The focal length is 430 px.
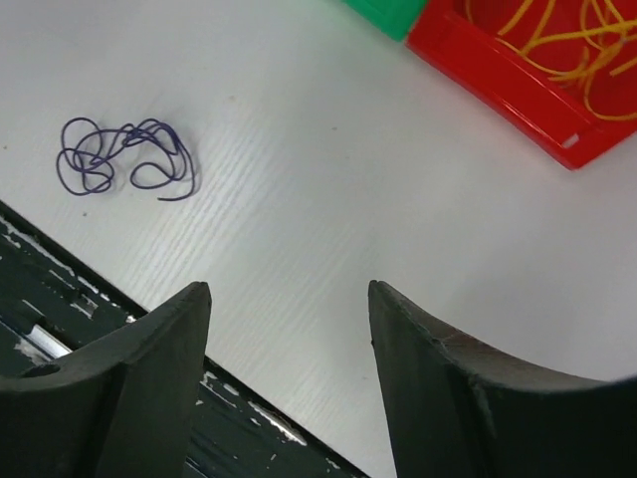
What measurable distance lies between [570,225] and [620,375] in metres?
0.098

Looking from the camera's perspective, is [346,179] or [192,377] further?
[346,179]

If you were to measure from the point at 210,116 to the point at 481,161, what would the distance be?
17.5 cm

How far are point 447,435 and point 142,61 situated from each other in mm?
291

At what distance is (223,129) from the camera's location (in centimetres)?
28.0

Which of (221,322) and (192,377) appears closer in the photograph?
(192,377)

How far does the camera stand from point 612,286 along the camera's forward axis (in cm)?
27.2

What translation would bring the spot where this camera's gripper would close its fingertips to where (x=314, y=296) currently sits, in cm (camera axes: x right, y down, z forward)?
(0.8, 2.0, 13.2)

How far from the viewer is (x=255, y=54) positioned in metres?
0.277

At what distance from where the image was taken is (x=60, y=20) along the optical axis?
28.2 cm

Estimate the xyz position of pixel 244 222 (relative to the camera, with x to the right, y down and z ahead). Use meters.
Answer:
(-0.049, -0.011, 0.282)

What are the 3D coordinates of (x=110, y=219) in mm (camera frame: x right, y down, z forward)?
(-142, -13, 286)

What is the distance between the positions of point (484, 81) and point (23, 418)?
0.251m

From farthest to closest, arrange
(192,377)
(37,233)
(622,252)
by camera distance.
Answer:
(37,233) > (622,252) > (192,377)

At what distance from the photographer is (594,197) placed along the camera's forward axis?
27.0cm

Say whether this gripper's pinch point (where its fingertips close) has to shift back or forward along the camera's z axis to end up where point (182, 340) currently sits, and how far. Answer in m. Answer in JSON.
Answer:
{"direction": "back", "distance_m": 0.040}

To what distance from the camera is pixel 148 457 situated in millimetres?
84

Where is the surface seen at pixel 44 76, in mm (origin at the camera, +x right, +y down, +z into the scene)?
(-190, -113, 284)

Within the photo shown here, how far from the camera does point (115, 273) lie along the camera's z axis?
287 mm

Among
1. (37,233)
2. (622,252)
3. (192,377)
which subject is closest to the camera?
(192,377)

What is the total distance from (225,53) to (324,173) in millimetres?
103

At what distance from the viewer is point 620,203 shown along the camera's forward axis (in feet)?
0.885

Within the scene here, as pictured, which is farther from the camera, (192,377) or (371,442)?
(371,442)

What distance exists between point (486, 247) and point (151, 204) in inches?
8.62

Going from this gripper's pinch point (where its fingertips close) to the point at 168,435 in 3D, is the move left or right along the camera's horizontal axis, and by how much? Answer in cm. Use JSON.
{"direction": "left", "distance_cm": 2.4}

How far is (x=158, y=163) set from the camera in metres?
0.282

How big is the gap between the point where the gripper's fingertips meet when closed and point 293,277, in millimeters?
133
